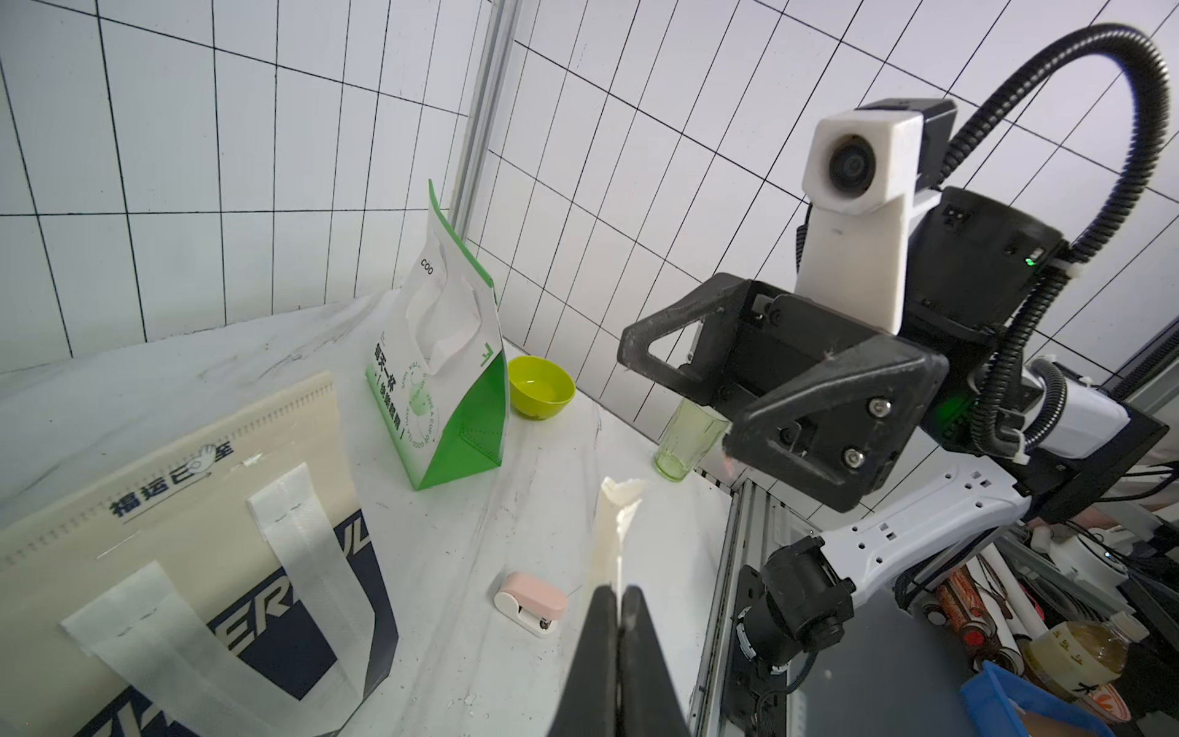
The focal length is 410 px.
[request] What is the distance between the camera and the pink stapler at (530, 600)? A rough figure will do.
[reply] Approximately 16 in
